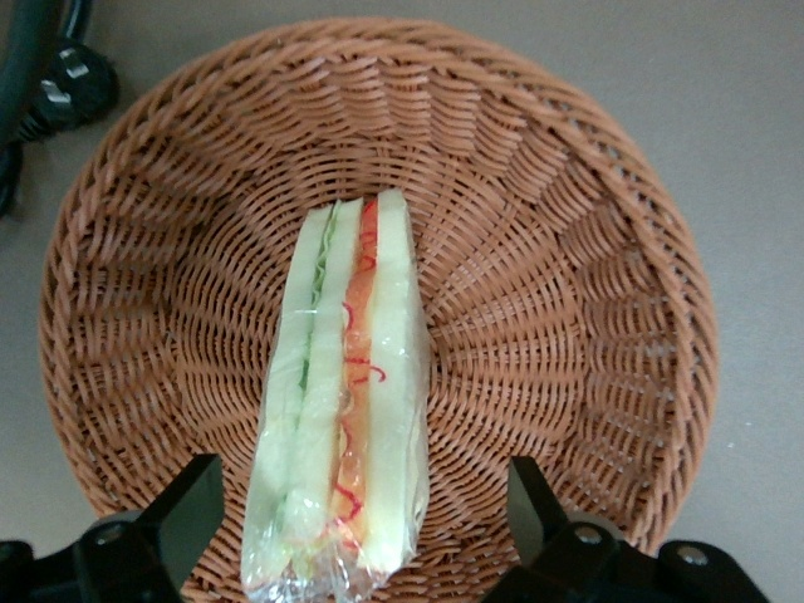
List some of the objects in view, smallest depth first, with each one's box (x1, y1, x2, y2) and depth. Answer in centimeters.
wrapped sandwich: [241, 190, 428, 603], 14.6 cm
brown wicker basket: [40, 19, 716, 600], 23.3 cm

